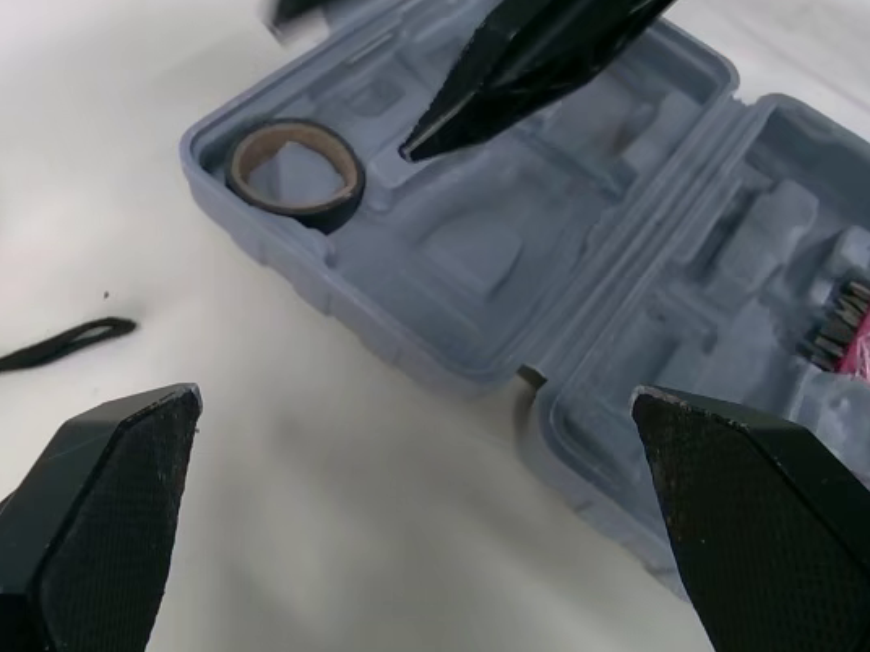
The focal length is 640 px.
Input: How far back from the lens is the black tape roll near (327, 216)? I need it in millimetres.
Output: 189 mm
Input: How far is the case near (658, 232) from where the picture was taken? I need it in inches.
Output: 8.2 in
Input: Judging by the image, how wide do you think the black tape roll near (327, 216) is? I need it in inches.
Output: 1.7 in
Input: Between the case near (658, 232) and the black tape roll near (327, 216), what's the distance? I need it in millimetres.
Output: 110 mm
